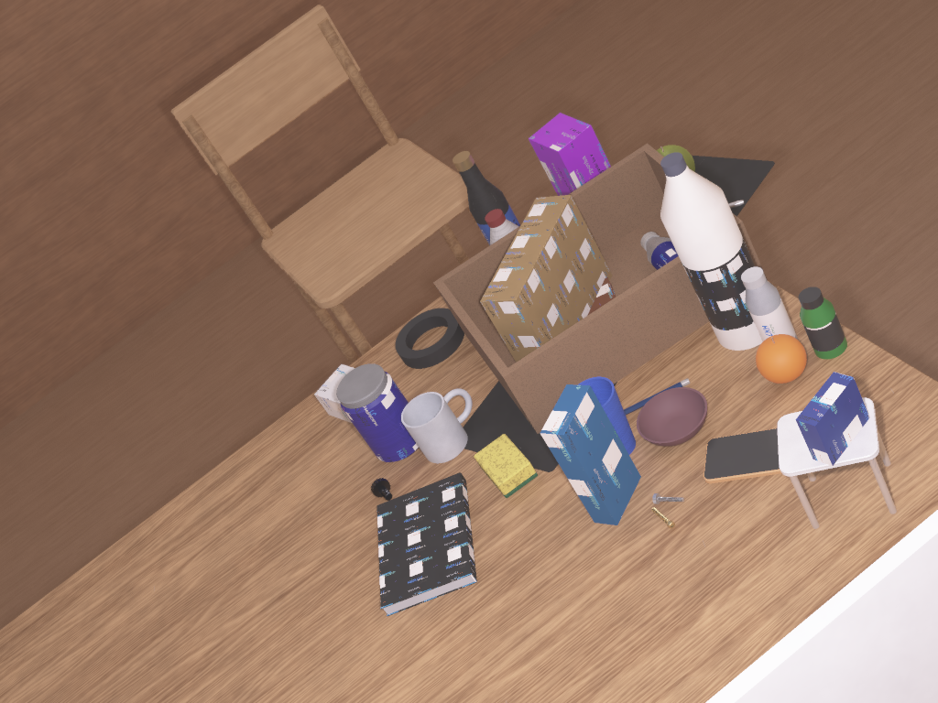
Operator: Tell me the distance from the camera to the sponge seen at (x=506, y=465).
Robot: 2.03 m
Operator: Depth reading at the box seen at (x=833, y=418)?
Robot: 1.64 m
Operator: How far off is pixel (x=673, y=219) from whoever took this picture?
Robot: 1.90 m
